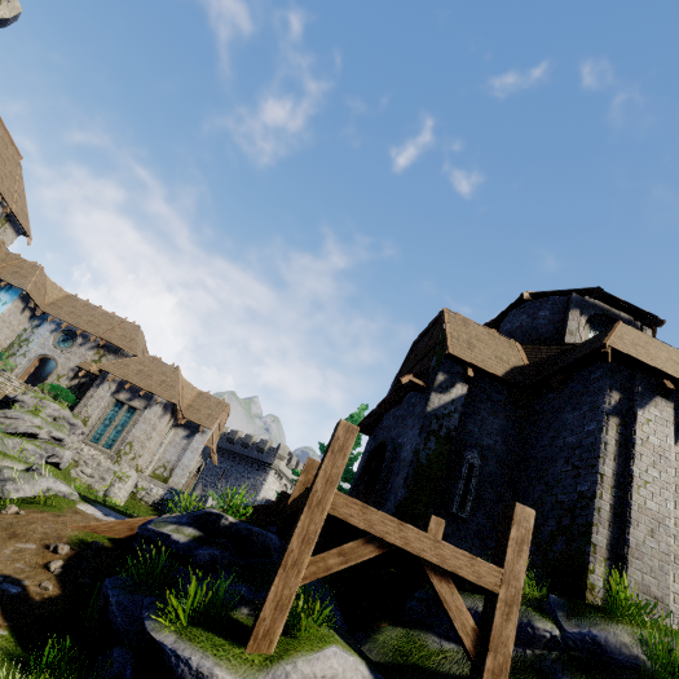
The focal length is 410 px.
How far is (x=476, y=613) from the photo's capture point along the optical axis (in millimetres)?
6605

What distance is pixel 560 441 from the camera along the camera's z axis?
417 inches

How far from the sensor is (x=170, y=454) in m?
31.7

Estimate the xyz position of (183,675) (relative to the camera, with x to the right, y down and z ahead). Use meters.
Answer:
(-1.77, 3.80, 4.31)

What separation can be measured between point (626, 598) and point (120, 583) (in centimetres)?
796

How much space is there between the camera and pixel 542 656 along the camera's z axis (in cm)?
573

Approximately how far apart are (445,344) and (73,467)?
26.7 m

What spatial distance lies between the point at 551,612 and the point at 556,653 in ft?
2.73

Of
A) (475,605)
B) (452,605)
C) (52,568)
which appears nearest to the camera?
(452,605)

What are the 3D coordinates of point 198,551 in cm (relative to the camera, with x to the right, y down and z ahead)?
(-243, 367, 675)

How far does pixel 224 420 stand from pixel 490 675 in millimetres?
35373

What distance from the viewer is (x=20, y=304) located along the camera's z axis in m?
32.2

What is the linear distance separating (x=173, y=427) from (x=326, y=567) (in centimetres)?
3043

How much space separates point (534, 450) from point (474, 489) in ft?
6.54

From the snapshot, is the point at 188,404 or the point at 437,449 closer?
the point at 437,449

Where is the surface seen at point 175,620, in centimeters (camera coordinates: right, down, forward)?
(-220, 376, 516)

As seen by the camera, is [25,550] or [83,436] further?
[83,436]

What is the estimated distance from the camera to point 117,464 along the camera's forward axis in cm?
2766

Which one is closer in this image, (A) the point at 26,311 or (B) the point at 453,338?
(B) the point at 453,338

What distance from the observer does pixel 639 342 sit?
11.9 m

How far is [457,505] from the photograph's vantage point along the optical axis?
35.6 ft

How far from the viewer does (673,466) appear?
9.24 m

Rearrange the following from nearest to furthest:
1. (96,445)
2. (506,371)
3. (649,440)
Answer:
(649,440) < (506,371) < (96,445)
